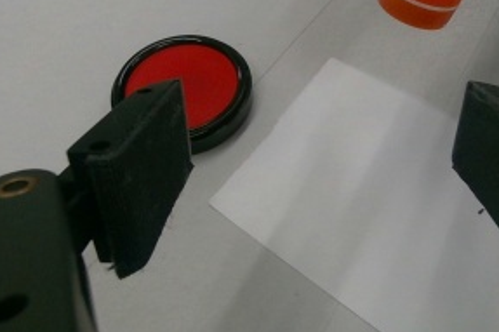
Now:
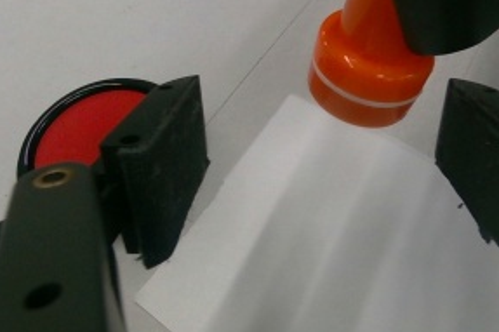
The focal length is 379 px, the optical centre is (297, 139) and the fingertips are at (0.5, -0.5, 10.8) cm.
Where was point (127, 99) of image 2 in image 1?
[198, 53]
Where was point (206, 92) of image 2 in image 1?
[257, 54]
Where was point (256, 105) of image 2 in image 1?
[302, 63]
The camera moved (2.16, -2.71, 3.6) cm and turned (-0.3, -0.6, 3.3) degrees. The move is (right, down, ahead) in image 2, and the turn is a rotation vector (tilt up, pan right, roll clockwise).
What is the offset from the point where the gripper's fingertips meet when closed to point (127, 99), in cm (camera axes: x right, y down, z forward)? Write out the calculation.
Match in image 1: (198, 53)
Lens distortion: small
Without the rotation = (198, 53) rotated by (0.3, 0.6, -3.3) degrees = (197, 57)
Parallax in x = 197 - 127 = 70 px
Pixels from centre = 197 - 297 = -100 px
Depth = (focal length · move right - pixels from centre · move ahead) / parallax = (379 · 2.16 - (-100) · 3.6) / 70 = (818.64 - (-360)) / 70 = 1178.64 / 70 = 16.8 cm
Right of the camera = (x - centre x) · depth / focal length = (127 - 297) · 16.8 / 379 = -7.5 cm
Down from the camera = (y - centre y) · depth / focal length = (99 - 139) · 16.8 / 379 = -1.8 cm
Offset = (right, down, depth) - fingertips = (-7.5, -1.8, 16.8) - (0.5, -0.5, 10.8) = (-8.0, -1.3, 6.0) cm
Would the fingertips close on that exact spot? no
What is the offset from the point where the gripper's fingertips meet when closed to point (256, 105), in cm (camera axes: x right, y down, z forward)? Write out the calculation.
Match in image 1: (302, 63)
Lens distortion: small
Without the rotation = (302, 63) rotated by (0.3, 0.6, -3.3) degrees = (302, 61)
Parallax in x = 302 - 256 = 46 px
Pixels from centre = 302 - 297 = 5 px
Depth = (focal length · move right - pixels from centre · move ahead) / parallax = (379 · 2.16 - 5 · 3.6) / 46 = (818.64 - 18) / 46 = 800.64 / 46 = 17.4 cm
Right of the camera = (x - centre x) · depth / focal length = (256 - 297) · 17.4 / 379 = -1.9 cm
Down from the camera = (y - centre y) · depth / focal length = (105 - 139) · 17.4 / 379 = -1.6 cm
Offset = (right, down, depth) - fingertips = (-1.9, -1.6, 17.4) - (0.5, -0.5, 10.8) = (-2.4, -1.1, 6.6) cm
Would the fingertips close on that exact spot? no
